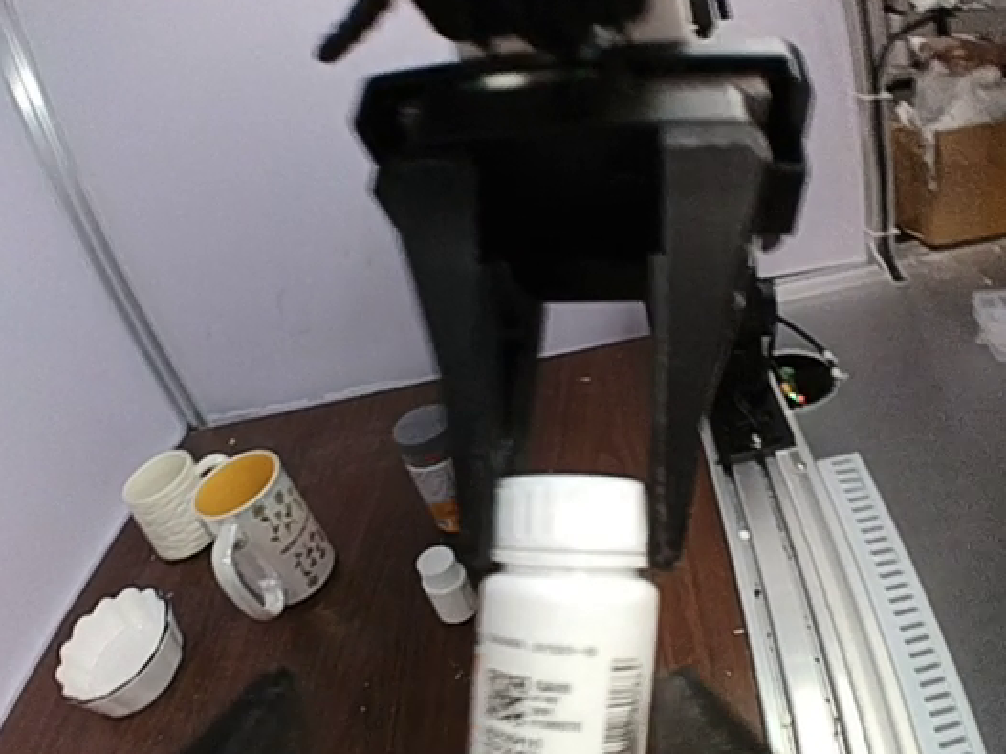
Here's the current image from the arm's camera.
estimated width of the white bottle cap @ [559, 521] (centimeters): 1.5
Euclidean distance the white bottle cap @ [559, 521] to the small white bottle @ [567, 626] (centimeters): 1.8
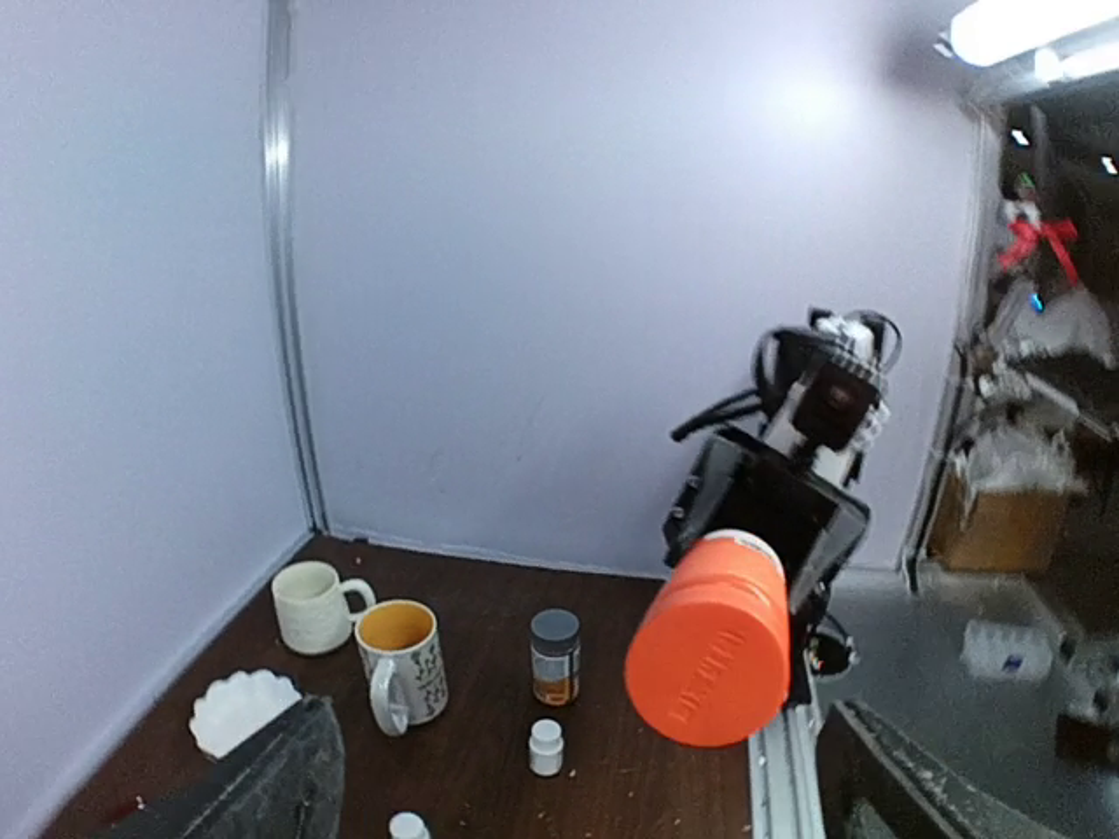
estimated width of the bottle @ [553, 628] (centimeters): 5.1
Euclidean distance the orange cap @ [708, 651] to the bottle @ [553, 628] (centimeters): 46.2
